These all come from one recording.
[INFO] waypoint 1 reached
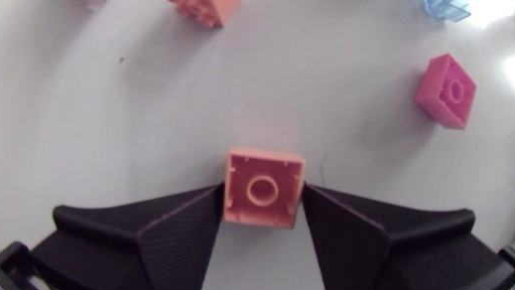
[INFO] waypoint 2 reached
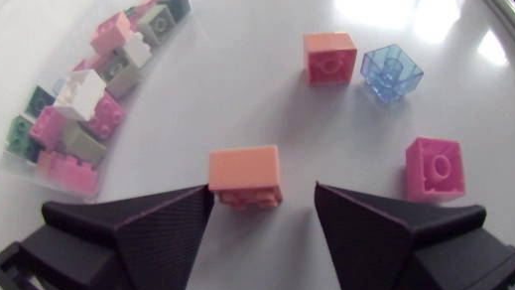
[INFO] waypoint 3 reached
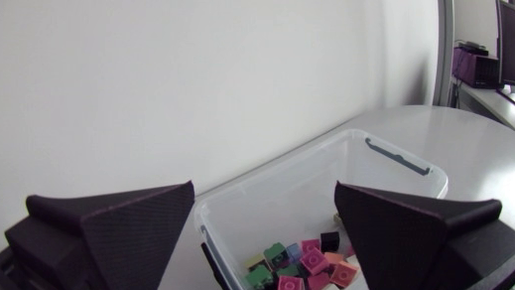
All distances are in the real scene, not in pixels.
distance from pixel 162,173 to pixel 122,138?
about 12.3 centimetres

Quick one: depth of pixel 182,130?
about 46.7 centimetres

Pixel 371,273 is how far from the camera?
about 6.8 centimetres

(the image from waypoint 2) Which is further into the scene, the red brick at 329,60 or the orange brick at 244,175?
the red brick

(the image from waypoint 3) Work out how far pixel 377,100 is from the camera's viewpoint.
about 82.2 centimetres

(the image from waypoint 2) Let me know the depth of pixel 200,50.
about 18.6 centimetres

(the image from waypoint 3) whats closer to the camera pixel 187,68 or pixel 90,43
pixel 90,43

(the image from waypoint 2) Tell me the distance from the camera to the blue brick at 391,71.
about 11.9 centimetres

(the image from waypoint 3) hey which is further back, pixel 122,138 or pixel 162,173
pixel 162,173

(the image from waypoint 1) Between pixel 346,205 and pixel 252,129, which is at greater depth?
pixel 252,129

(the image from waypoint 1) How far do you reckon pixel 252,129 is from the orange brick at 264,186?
about 3.1 centimetres

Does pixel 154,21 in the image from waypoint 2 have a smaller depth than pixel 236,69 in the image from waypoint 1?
no

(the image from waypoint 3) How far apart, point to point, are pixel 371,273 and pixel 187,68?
about 44.8 centimetres

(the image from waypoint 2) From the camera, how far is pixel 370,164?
about 11.9 centimetres

